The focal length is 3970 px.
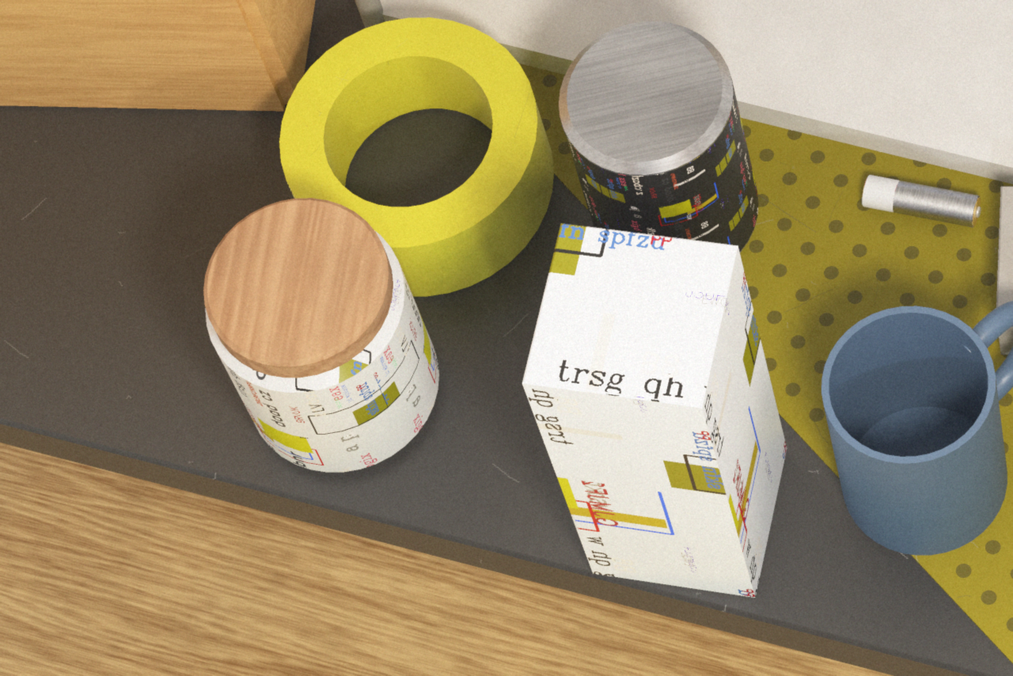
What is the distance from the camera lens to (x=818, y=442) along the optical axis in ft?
5.599

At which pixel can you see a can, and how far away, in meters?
[659, 135], 1.659 meters

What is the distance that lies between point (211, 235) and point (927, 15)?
13.27 inches

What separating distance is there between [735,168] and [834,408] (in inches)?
4.87

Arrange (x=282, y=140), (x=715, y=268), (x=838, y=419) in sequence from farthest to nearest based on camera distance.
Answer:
(x=282, y=140)
(x=838, y=419)
(x=715, y=268)

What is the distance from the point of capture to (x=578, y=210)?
1.777 m

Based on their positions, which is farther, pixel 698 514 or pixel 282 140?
pixel 282 140

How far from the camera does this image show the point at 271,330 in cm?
165.2

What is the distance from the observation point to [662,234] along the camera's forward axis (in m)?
1.704

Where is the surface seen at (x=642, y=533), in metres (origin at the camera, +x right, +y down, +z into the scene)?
(0.056, 0.081, 1.642)

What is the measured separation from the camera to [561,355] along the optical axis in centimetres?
153.0

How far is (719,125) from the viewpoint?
1659 millimetres

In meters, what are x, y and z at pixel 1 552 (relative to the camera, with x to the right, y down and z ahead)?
(-0.336, 0.143, 2.647)

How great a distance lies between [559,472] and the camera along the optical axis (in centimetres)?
160.2

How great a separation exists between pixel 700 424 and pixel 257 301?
22.8cm

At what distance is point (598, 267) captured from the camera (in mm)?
1544

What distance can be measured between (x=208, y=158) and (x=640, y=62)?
0.243 meters

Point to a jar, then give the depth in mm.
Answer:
(320, 335), 1647 mm

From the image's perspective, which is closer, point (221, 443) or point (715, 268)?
point (715, 268)
